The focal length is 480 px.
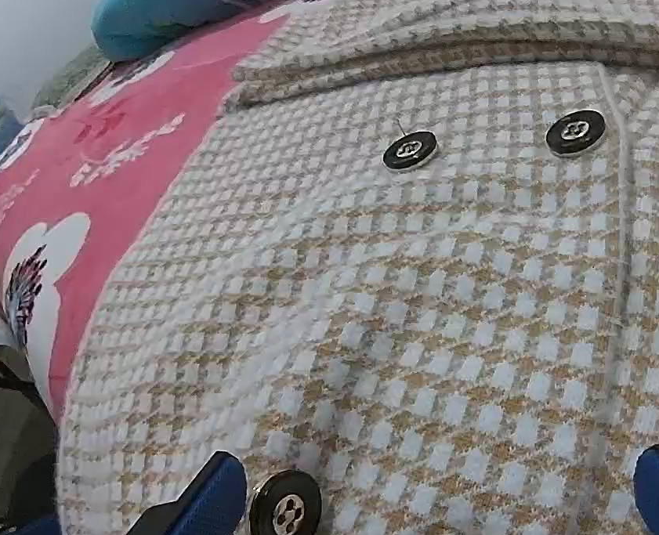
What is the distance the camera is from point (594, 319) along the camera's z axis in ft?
0.416

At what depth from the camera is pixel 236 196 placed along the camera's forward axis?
28.3 cm

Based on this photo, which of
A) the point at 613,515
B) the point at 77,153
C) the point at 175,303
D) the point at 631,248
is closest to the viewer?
the point at 613,515

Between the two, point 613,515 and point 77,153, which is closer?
point 613,515

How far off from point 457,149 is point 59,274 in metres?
0.331

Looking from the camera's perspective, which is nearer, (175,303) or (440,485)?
(440,485)

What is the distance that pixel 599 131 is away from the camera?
0.556 ft

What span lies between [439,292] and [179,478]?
0.397 feet

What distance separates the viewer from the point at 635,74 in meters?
0.202

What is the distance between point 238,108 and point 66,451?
0.266 m

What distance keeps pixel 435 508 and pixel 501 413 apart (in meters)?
0.032

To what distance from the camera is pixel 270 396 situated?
147 millimetres

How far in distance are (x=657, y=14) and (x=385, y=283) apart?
0.706 feet

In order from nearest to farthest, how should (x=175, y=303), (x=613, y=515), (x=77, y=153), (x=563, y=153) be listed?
(x=613, y=515), (x=563, y=153), (x=175, y=303), (x=77, y=153)

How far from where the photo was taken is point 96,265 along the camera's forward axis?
13.17 inches

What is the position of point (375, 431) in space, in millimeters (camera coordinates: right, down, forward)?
(13, 48, 136)

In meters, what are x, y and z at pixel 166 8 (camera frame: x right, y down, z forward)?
(-0.318, -0.468, 0.754)

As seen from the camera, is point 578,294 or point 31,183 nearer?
point 578,294

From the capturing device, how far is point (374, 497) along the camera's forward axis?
0.409 ft

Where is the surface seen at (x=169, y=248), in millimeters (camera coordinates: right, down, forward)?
(-95, -13, 274)

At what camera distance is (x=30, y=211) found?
54.2 centimetres

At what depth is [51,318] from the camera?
1.094ft

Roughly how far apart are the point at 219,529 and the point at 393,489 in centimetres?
5.1
